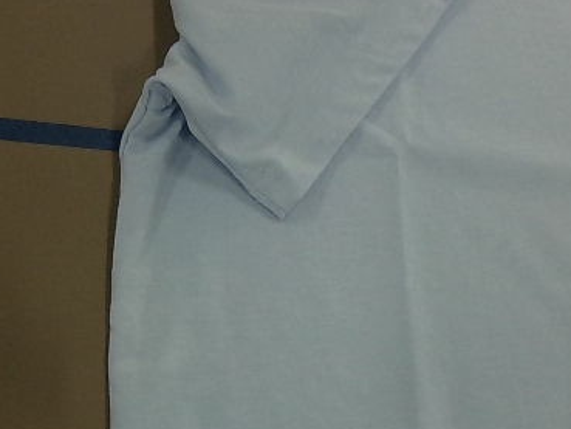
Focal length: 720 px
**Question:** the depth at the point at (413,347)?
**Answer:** around 13.0 inches

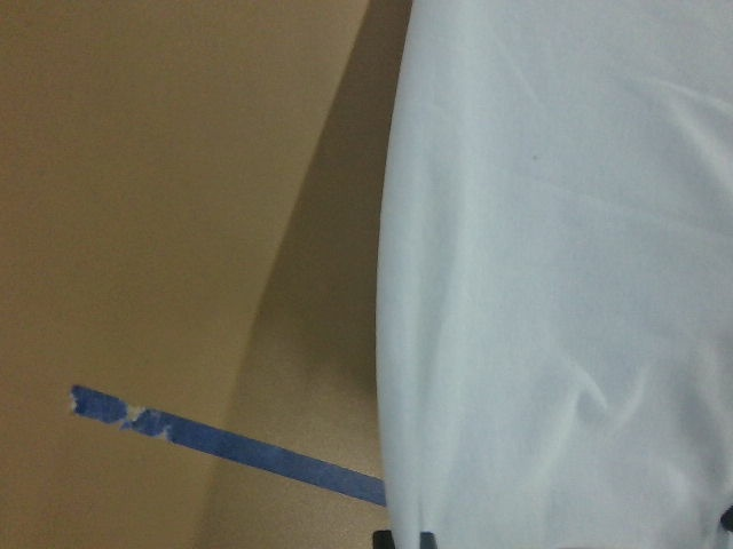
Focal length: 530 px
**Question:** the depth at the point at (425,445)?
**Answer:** around 7.7 inches

